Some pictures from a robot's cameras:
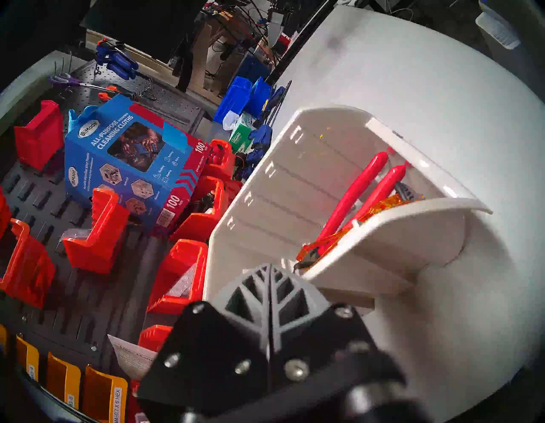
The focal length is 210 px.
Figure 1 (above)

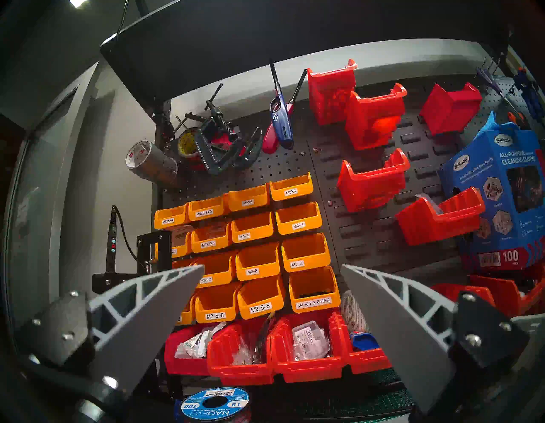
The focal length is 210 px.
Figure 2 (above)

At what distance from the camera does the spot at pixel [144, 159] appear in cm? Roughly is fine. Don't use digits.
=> Forty-nine centimetres.
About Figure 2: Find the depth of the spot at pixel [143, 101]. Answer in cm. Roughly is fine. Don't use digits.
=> Sixty-three centimetres.
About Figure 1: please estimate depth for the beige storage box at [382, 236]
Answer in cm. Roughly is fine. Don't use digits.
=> Ten centimetres.
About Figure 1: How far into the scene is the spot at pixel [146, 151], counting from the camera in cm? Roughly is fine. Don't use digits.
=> Thirty-six centimetres.
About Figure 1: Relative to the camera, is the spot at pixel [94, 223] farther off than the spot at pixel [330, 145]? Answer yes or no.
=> Yes.
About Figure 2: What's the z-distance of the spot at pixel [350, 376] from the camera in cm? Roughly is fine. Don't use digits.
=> Thirty-eight centimetres.
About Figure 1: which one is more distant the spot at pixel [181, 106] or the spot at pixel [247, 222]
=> The spot at pixel [181, 106].
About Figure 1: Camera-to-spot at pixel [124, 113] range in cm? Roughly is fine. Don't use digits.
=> Thirty-seven centimetres.
